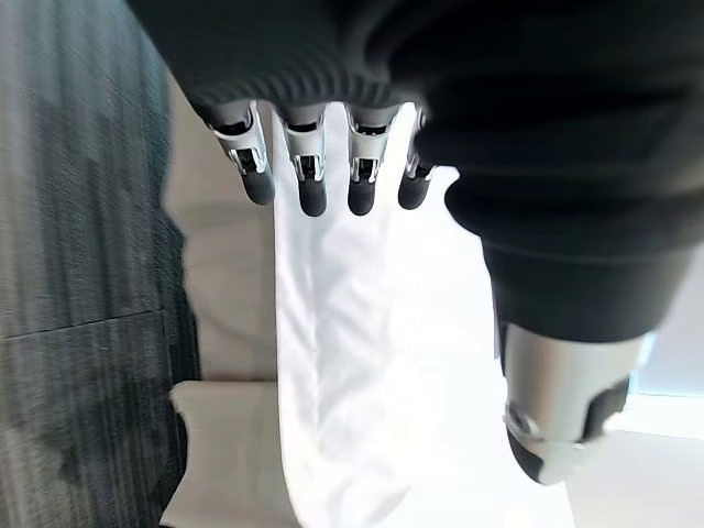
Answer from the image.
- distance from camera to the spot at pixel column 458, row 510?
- 0.370 metres
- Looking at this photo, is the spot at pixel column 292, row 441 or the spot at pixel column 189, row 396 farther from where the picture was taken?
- the spot at pixel column 189, row 396
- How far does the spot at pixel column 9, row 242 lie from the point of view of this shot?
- 0.483 metres
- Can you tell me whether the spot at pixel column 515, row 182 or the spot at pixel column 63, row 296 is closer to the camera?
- the spot at pixel column 515, row 182
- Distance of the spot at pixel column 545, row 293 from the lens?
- 0.066 metres
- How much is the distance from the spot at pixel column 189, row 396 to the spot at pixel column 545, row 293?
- 0.476 metres
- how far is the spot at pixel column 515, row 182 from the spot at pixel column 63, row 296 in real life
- 0.687 metres
